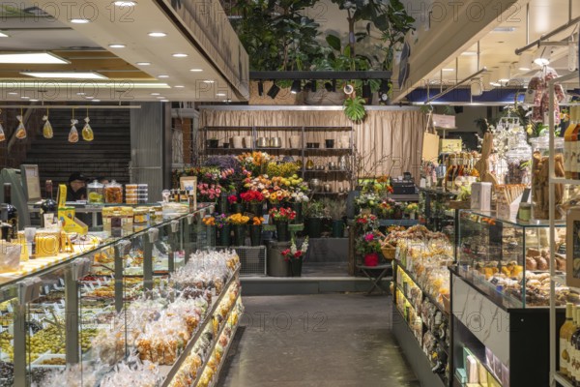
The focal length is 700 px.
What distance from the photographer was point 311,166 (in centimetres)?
1368

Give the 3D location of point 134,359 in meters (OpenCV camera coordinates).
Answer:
(-0.77, 0.82, 3.48)

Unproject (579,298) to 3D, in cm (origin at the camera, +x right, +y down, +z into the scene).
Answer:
(134, 48, 324)

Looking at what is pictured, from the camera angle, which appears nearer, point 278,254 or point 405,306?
point 405,306

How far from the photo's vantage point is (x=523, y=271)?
330 centimetres

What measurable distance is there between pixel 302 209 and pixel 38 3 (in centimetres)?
747

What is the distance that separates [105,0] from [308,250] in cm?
839

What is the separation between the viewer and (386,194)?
437 inches

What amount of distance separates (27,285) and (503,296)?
2.34 meters

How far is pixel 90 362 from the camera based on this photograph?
3117mm

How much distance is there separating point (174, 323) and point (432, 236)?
9.65ft

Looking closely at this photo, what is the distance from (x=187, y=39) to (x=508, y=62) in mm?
3989

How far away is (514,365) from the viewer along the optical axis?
10.8ft

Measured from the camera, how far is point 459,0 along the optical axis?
4664mm

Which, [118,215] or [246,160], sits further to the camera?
[246,160]

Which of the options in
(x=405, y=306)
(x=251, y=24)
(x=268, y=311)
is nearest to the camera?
(x=405, y=306)

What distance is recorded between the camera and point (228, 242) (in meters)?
9.89

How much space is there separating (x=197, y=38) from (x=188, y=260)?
2.09 meters

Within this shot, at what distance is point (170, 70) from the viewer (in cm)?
602

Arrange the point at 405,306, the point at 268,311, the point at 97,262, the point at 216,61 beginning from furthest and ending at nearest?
the point at 268,311 > the point at 405,306 > the point at 216,61 > the point at 97,262

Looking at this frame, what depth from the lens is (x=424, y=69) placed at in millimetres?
6148

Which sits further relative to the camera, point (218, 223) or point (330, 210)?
point (330, 210)
